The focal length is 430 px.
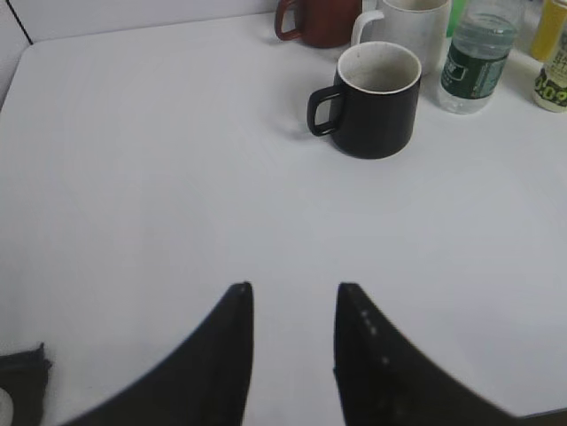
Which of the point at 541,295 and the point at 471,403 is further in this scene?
the point at 541,295

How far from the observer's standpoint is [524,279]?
0.360 metres

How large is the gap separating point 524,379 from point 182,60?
0.512m

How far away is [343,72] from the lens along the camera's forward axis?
16.91 inches

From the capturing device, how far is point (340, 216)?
0.408 metres

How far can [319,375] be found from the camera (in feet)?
1.056

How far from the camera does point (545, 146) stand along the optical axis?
0.451 meters

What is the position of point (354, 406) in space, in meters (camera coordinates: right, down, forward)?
(0.015, 0.045, 0.094)

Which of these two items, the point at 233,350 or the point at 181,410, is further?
the point at 233,350

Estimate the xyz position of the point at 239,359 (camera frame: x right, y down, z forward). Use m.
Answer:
(-0.009, 0.034, 0.093)

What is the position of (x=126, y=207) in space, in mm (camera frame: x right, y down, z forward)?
(-154, 9, 428)

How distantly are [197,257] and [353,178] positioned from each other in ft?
0.562

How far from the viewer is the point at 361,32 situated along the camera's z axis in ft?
1.655

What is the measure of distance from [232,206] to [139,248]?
0.305 ft

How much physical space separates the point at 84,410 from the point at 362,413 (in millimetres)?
299

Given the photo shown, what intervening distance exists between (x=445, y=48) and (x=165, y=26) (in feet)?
1.278

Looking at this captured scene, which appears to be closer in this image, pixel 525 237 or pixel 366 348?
pixel 366 348

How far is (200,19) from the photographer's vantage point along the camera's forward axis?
25.27 inches

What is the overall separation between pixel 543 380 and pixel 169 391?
0.333 metres

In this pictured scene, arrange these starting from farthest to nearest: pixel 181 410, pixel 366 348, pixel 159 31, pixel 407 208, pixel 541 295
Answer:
pixel 159 31 → pixel 407 208 → pixel 541 295 → pixel 366 348 → pixel 181 410

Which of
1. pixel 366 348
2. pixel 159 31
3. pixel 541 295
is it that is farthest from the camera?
pixel 159 31

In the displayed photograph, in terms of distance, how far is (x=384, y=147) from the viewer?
1.439 feet

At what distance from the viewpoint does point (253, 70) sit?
0.560 m
